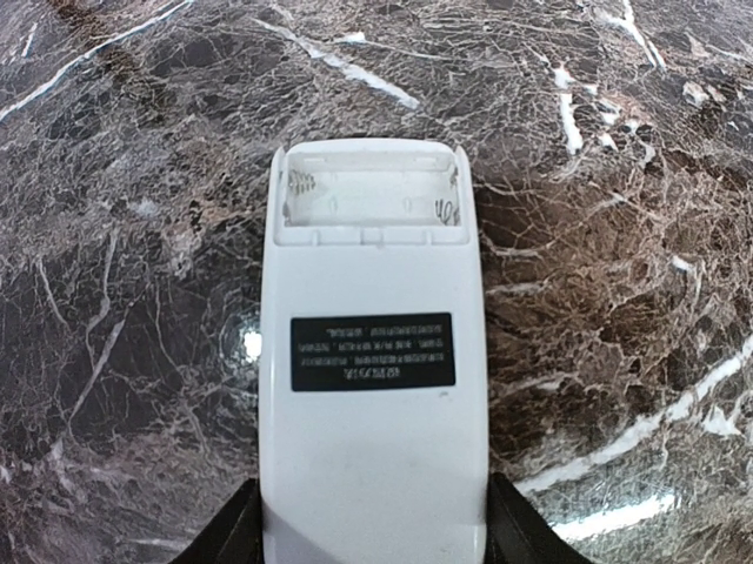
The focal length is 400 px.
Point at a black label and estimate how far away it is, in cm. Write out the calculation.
Location: (378, 351)
Endpoints: (292, 356), (452, 349)
Size in pixels = sqrt((452 - 292)^2 + (356 - 349)^2) = 160 px
True size: about 3.6 cm
Depth = focal length * true size / size in pixels = 400 * 3.6 / 160 = 9.0 cm
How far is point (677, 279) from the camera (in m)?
0.104
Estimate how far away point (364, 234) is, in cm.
9.8
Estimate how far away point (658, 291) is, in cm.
10.4
